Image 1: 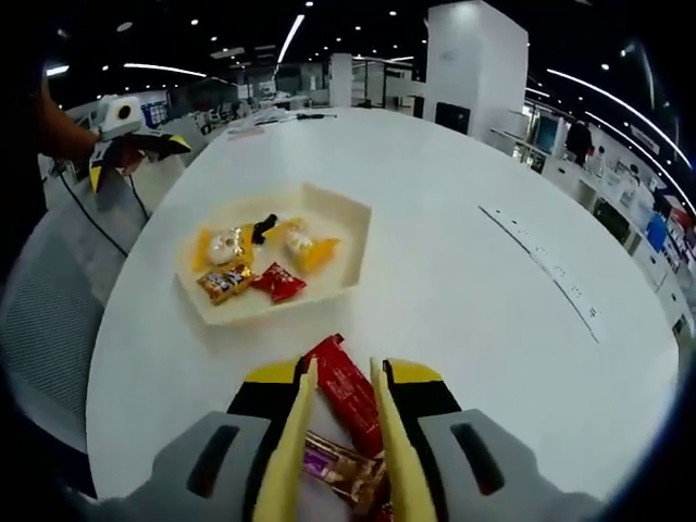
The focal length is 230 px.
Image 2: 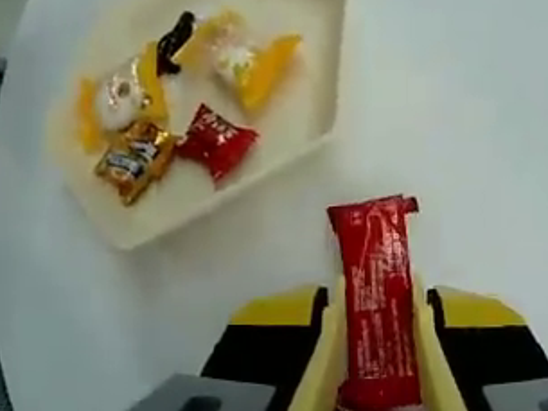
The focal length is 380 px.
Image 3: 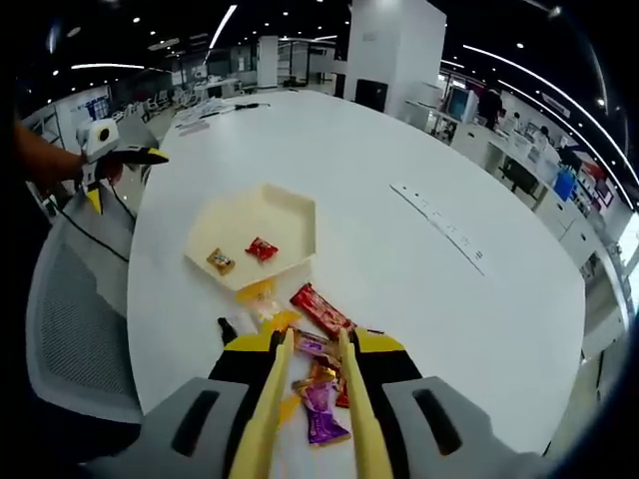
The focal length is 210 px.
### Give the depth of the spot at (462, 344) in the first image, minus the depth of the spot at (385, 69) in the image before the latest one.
-3.1 cm.

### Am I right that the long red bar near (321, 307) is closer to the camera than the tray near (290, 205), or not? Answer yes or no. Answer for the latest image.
Yes.

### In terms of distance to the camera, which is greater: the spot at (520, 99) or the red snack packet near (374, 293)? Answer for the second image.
The spot at (520, 99).

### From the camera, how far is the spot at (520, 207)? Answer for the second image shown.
14.9 cm.

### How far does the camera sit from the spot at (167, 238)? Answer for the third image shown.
31.9 cm.

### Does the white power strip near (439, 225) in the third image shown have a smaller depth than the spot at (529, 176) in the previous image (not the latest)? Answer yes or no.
No.

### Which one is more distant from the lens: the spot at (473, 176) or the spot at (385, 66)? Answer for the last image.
The spot at (385, 66).

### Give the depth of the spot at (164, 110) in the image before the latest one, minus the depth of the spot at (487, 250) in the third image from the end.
-3.6 cm.

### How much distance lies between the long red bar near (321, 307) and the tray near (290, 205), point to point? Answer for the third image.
19.7 cm.

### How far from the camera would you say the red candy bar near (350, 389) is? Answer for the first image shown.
12.9 cm.

